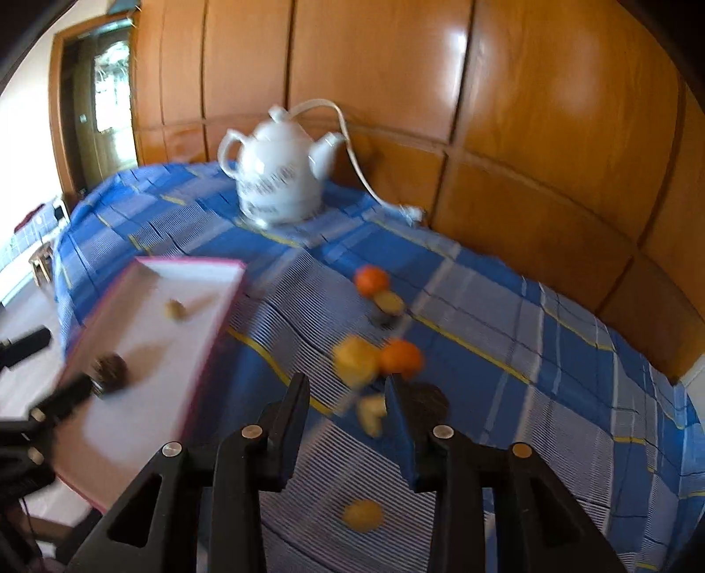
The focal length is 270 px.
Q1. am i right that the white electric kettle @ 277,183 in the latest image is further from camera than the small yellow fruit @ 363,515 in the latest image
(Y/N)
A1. Y.

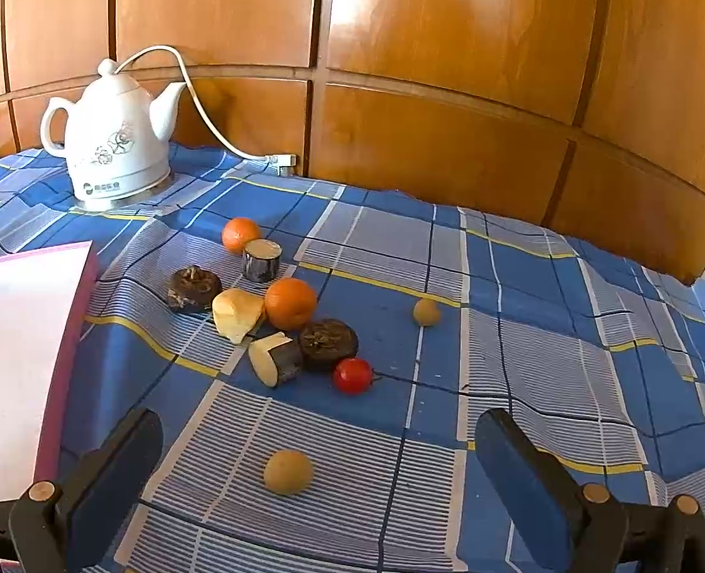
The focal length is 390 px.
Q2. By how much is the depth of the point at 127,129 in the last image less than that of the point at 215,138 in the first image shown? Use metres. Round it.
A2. 0.26 m.

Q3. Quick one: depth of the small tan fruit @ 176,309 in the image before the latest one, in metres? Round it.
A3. 0.26 m.

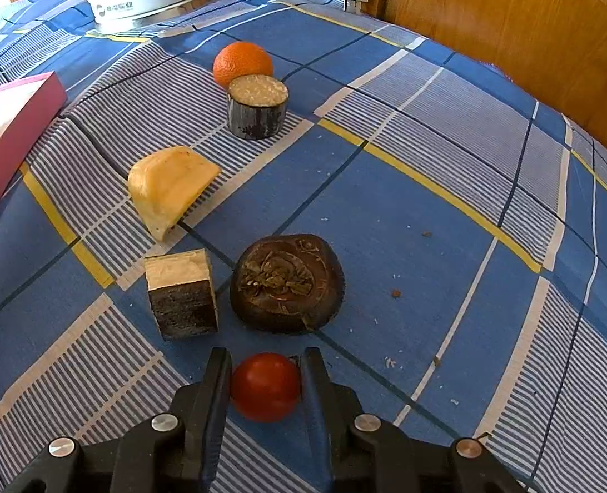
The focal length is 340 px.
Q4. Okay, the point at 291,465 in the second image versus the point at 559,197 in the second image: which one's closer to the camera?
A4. The point at 291,465 in the second image.

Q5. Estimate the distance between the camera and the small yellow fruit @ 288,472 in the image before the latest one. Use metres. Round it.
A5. 0.19 m.

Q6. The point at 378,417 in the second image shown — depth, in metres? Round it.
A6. 0.25 m.

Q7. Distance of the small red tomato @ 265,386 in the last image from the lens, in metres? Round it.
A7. 0.11 m.

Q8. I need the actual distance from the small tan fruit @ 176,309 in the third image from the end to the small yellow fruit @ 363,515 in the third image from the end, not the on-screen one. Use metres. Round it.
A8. 0.27 m.

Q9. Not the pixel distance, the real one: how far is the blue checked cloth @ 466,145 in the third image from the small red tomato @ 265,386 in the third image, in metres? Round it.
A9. 0.20 m.

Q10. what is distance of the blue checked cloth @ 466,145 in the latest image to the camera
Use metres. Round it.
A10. 0.21 m.

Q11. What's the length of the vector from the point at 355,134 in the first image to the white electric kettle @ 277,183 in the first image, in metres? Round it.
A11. 0.21 m.

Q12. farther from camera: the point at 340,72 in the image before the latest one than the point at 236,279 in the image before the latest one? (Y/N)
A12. Y.

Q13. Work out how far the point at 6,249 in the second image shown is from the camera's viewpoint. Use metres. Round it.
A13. 0.33 m.

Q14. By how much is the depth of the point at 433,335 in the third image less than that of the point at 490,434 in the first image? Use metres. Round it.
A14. 0.07 m.

